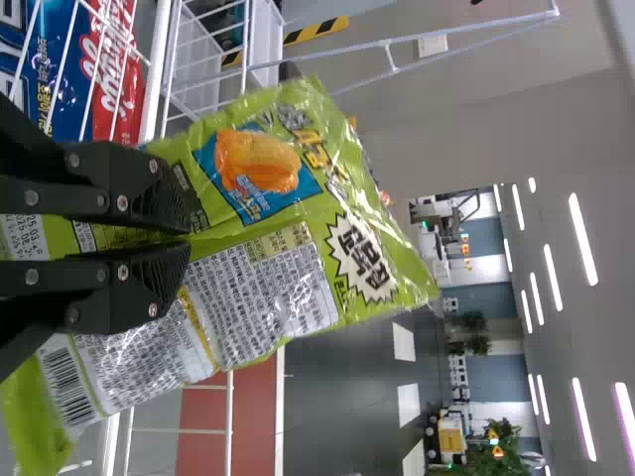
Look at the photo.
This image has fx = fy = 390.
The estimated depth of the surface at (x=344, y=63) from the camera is 180.6 centimeters.
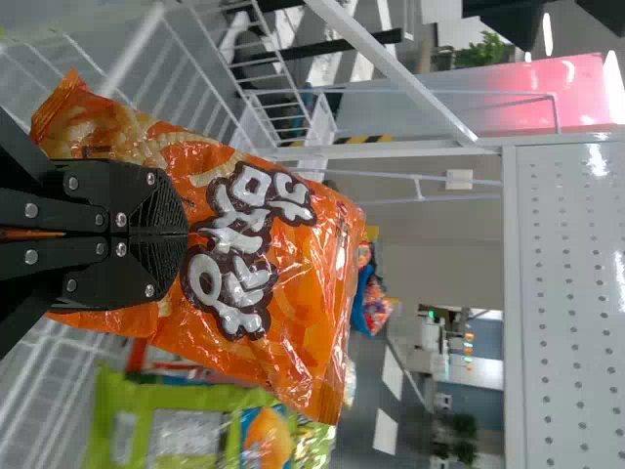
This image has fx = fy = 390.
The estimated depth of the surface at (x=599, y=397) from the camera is 31.8 centimeters.
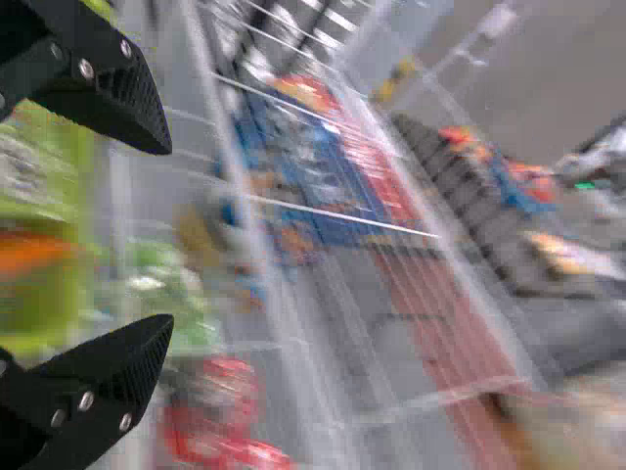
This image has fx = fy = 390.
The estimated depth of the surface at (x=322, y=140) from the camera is 49.5 centimeters.
